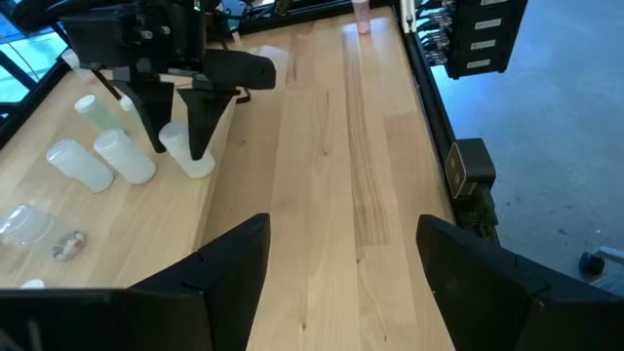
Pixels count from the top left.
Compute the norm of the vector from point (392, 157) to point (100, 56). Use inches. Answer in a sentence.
Point (100, 56) lies at a distance from point (392, 157) of about 11.7 in.
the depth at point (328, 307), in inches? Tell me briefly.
Point (328, 307) appears at a camera distance of 11.1 in.
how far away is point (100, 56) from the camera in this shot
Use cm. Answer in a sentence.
From where the picture was taken, point (100, 56) is about 24.3 cm away.
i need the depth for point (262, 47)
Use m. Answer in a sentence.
Relative to the camera, point (262, 47) sits at a depth of 0.591 m.
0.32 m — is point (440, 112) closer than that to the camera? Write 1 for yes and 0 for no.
0
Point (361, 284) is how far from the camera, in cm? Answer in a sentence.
Seen from the camera, point (361, 284) lies at a depth of 28.8 cm.
